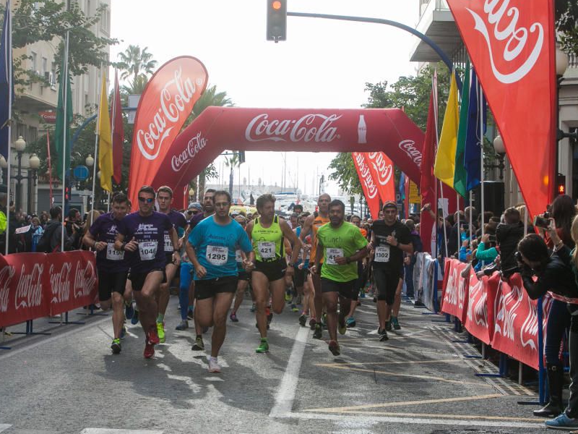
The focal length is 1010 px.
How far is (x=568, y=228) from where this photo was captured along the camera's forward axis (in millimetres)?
7986

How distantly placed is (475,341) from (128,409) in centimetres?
670

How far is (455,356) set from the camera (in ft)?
39.9

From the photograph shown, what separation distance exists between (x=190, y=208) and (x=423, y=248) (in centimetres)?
551

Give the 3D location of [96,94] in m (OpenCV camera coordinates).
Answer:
(-13.00, -8.27, 67.97)

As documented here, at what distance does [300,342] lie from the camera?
13148 mm

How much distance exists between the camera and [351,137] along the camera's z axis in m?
21.0

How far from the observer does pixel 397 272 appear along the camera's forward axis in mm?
14662

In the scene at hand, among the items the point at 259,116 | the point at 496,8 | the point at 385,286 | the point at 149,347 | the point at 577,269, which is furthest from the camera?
the point at 259,116

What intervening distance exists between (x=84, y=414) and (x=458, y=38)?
35.1 metres

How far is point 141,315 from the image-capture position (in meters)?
11.3

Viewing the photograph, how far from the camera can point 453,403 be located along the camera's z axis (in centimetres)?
872

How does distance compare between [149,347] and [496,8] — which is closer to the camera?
[496,8]

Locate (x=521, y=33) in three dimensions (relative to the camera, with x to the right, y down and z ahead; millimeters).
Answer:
(1988, -1568, 8725)

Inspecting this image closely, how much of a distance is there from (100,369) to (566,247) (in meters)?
4.74

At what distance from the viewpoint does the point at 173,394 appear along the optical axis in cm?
869

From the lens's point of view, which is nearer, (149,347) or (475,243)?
(149,347)

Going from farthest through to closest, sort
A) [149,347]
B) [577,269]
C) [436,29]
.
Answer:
[436,29]
[149,347]
[577,269]

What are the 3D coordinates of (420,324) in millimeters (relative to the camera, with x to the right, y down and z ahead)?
(2137, 1740, 16446)

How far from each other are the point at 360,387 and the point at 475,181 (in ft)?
22.0

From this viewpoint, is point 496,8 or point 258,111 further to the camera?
point 258,111

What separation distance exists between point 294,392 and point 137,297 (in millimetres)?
2960

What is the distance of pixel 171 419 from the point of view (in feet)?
24.7
